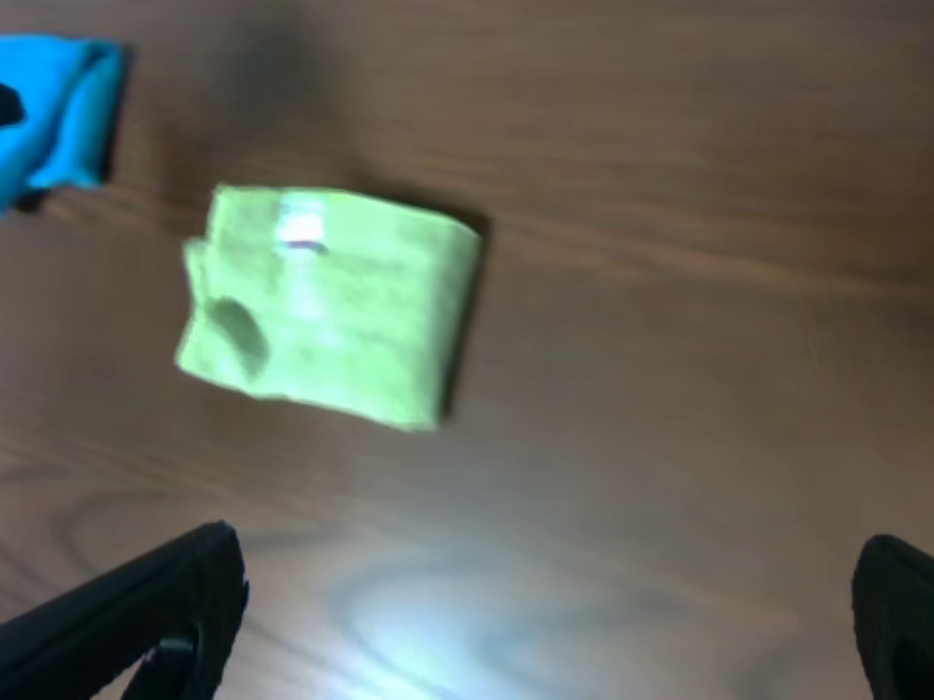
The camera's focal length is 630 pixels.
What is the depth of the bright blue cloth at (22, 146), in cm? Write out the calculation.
True span ~ 13.8 cm
Edges: (9, 206), (46, 37)
Span in pixels = sqrt((46 - 9)**2 + (206 - 37)**2) = 173 px
Distance = focal length * true span / span in pixels = 630 * 13.8 / 173 = 50.3 cm
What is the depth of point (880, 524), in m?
0.330
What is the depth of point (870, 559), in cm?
8.7
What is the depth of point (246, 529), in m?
0.396
